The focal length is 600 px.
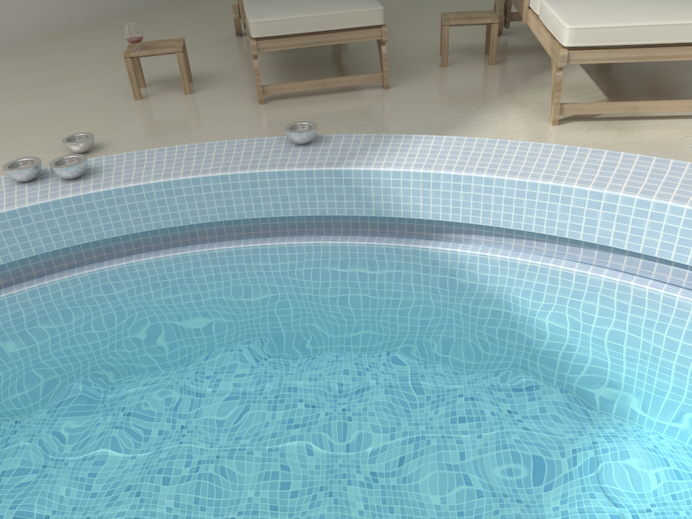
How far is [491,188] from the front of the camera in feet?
7.09

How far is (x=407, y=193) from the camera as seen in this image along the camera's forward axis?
2277 millimetres

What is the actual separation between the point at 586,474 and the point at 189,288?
1478 millimetres

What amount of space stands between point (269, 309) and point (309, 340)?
0.23 m

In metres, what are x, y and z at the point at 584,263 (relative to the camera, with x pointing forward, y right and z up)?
(2.23, 0.89, -0.01)

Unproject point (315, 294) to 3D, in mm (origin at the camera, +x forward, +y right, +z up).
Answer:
(2171, -109, -129)

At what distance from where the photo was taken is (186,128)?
2985 mm

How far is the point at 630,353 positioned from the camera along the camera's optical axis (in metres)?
1.82

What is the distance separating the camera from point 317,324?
203 centimetres

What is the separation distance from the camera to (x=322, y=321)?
2.04 m

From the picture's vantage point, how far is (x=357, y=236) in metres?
2.50

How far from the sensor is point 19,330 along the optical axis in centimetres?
210

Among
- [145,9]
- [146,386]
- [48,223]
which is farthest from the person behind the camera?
[145,9]

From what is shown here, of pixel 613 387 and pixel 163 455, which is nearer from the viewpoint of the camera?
pixel 163 455

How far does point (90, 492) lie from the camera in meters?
1.52

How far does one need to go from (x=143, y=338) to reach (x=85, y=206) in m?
0.60

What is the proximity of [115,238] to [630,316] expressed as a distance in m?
1.96

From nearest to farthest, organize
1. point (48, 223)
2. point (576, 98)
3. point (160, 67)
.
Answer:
point (48, 223)
point (576, 98)
point (160, 67)

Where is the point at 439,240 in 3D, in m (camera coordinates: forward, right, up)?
(2.43, 0.38, 0.08)

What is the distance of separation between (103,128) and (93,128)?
5cm

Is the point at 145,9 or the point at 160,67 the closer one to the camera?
the point at 160,67

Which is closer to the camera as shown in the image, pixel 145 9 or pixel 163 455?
pixel 163 455

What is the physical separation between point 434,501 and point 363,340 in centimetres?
62
